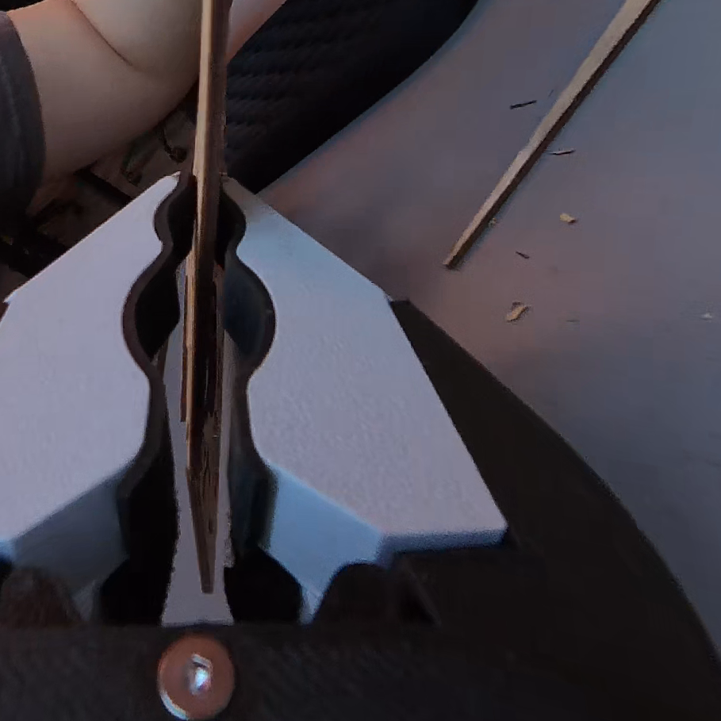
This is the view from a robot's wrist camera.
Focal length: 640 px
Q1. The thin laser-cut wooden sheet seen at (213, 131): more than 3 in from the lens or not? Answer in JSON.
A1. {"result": true}

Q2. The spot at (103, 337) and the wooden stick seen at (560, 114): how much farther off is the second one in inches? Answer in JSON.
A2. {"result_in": 4.3}

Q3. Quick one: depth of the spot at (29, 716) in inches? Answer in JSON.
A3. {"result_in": 2.0}

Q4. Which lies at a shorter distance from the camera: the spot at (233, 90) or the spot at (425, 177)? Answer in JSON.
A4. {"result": "spot at (425, 177)"}

